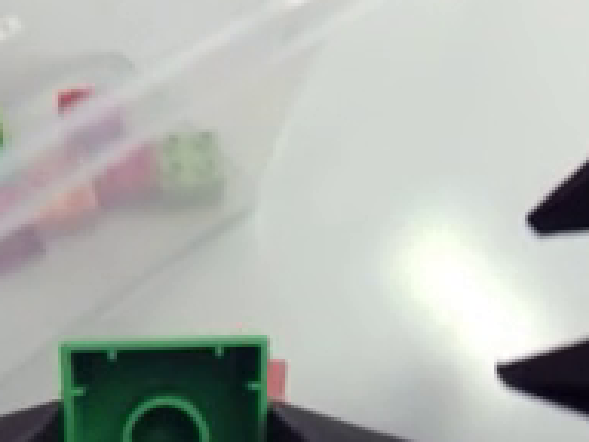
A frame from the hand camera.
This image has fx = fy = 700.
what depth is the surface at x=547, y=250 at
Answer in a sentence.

The z-distance from the camera to the surface at x=547, y=250 is 37.0 centimeters.

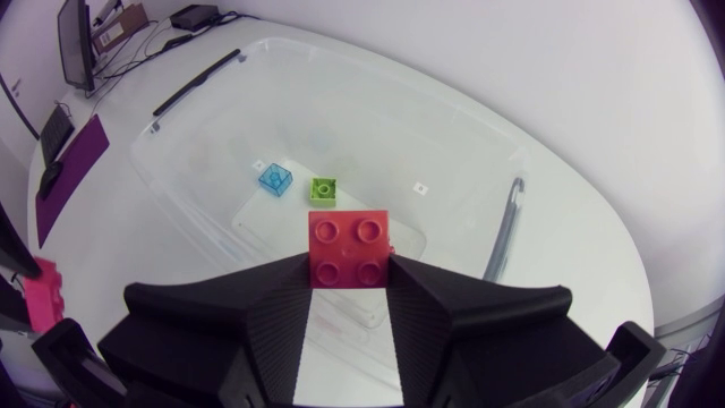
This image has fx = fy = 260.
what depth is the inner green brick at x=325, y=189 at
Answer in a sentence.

The z-distance from the camera to the inner green brick at x=325, y=189 is 32.4 centimeters.

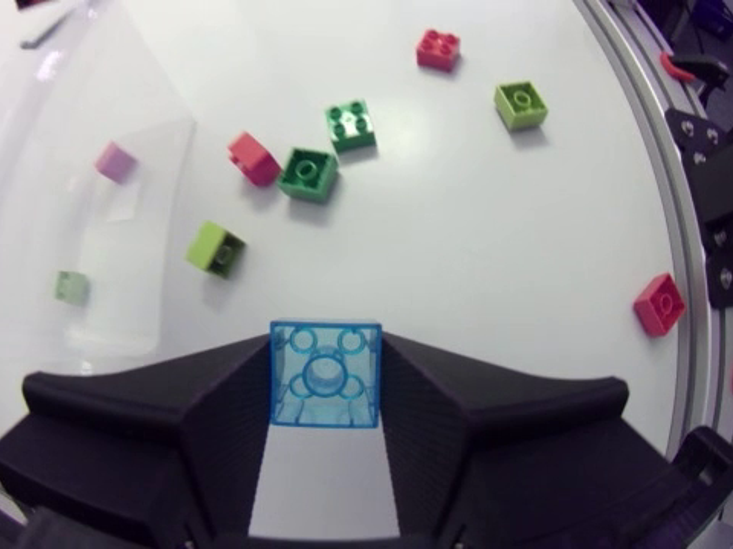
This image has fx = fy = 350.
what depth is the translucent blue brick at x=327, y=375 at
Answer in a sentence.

The z-distance from the camera to the translucent blue brick at x=327, y=375 is 9.9 centimeters.

